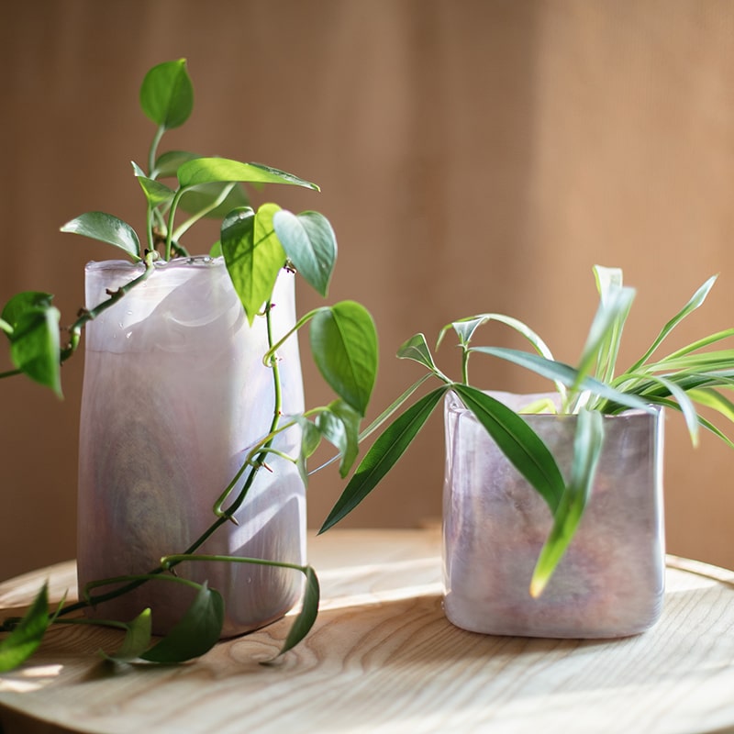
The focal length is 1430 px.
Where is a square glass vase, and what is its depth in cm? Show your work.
Location: (524, 523)
Endpoints: (443, 505), (663, 556)
Span in pixels = √((663 - 443)² + (556 - 505)²) = 226 px
Actual span ≈ 14.1 cm
Depth = focal length · actual span / span in pixels = 1430 · 14.1 / 226 = 89.2 cm
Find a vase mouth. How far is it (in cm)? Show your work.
Location: (536, 397)
Endpoints: (444, 399), (661, 414)
Span in pixels = √((661 - 444)² + (414 - 399)²) = 218 px
Actual span ≈ 15.0 cm
Depth = focal length · actual span / span in pixels = 1430 · 15.0 / 218 = 98.4 cm
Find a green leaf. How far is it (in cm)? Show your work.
Location: (571, 496)
Endpoints: (538, 595), (598, 412)
Span in pixels = √((598 - 538)² + (595 - 412)²) = 193 px
Actual span ≈ 10.5 cm
Depth = focal length · actual span / span in pixels = 1430 · 10.5 / 193 = 77.8 cm
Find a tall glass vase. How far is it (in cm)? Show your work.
Location: (185, 442)
Endpoints: (172, 263), (224, 635)
Span in pixels = √((224 - 172)² + (635 - 263)²) = 376 px
Actual span ≈ 23.6 cm
Depth = focal length · actual span / span in pixels = 1430 · 23.6 / 376 = 89.8 cm
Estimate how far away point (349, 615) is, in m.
0.975
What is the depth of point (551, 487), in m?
0.838
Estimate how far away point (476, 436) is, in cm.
90.3
